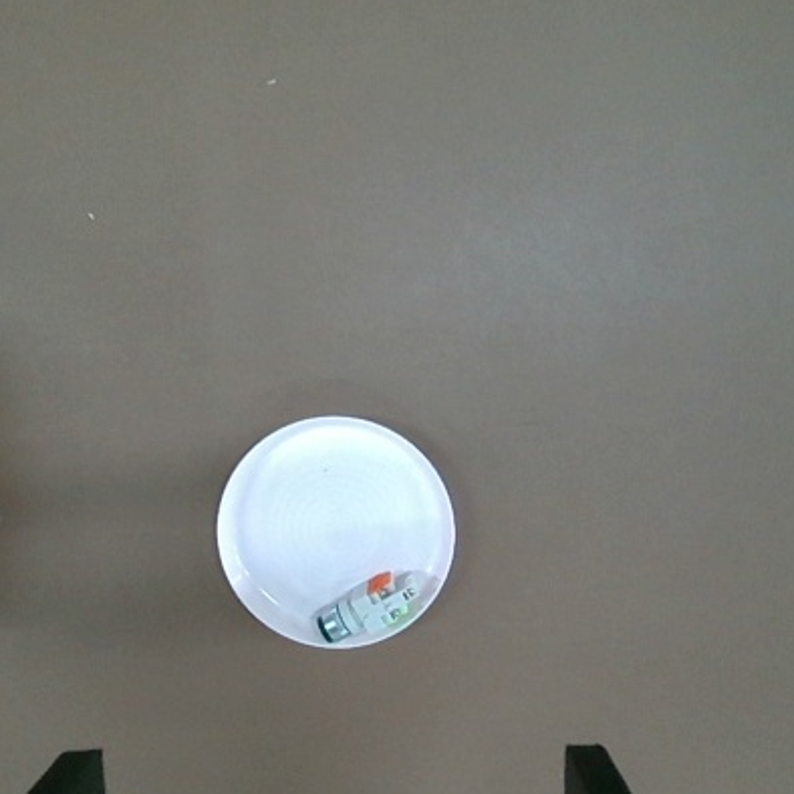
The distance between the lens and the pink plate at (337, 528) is 62.0 cm.
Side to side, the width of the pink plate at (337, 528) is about 18.6 cm.
